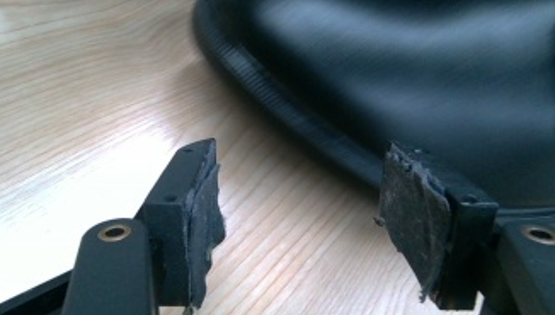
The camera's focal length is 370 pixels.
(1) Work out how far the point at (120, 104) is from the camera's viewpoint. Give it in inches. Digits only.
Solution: 6.1
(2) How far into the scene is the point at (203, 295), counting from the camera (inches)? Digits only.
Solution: 3.4
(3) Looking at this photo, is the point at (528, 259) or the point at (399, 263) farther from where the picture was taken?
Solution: point at (399, 263)
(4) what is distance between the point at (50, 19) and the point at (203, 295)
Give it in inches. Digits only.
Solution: 5.7
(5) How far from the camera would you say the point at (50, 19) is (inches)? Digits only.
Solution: 6.3
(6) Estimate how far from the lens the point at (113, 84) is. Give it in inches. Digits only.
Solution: 6.2
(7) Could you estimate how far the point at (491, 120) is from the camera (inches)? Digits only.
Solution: 6.2
